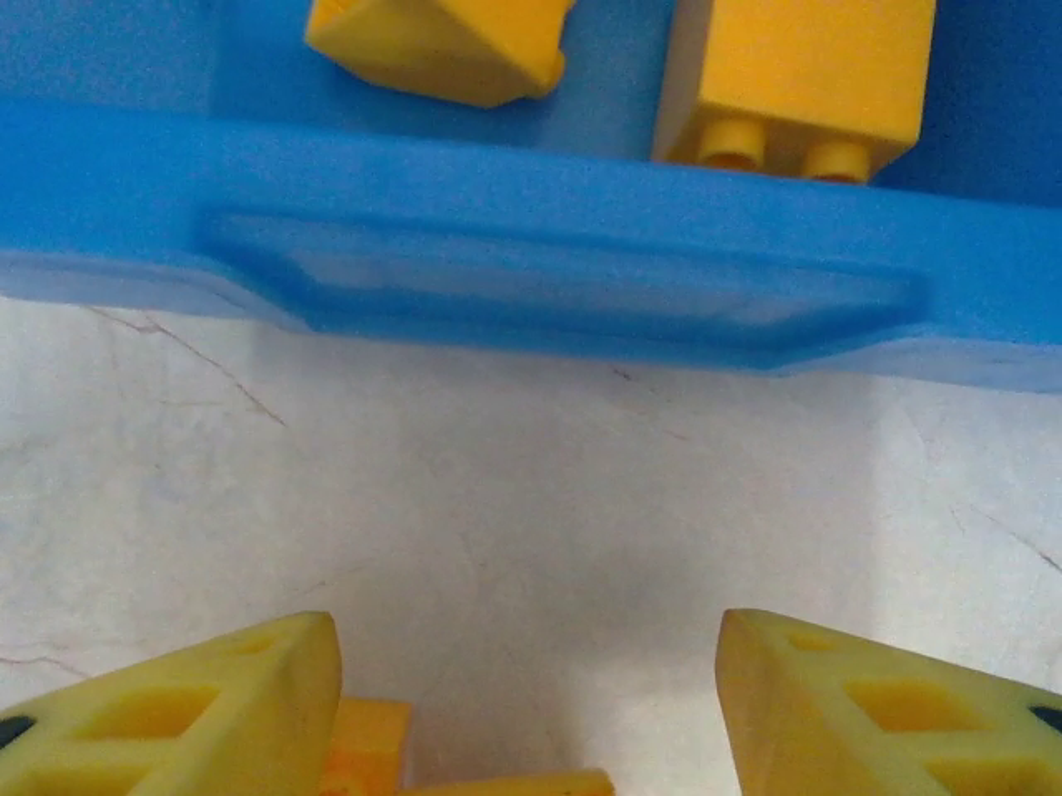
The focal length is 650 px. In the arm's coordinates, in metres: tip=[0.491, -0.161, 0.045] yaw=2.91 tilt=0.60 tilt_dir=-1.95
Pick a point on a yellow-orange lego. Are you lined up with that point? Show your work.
Yellow-orange lego: pixel (485, 53)
Going straight down, the gripper lands at: (514, 617)
Error right in the image ≈ -0.006 m
Error up in the image ≈ 0.091 m
Image right, in the arm's axes = (cos(yaw), sin(yaw)) = (cos(2.91), sin(2.91)) = (-0.973, 0.230)
Image up, in the arm's axes = (-sin(yaw), cos(yaw)) = (-0.230, -0.973)
Move = error right × image right + error up × image up = -0.006 × (-0.973, 0.230) + 0.091 × (-0.230, -0.973) = (-0.015, -0.090) m
Target = tip + move = (0.491, -0.161) + (-0.015, -0.090) = (0.476, -0.251) m
Distance to move = √((-0.015)² + (-0.090)²) = 0.091 m
Lined up (within 0.02 m)? 0.091 ≥ 0.02, so no
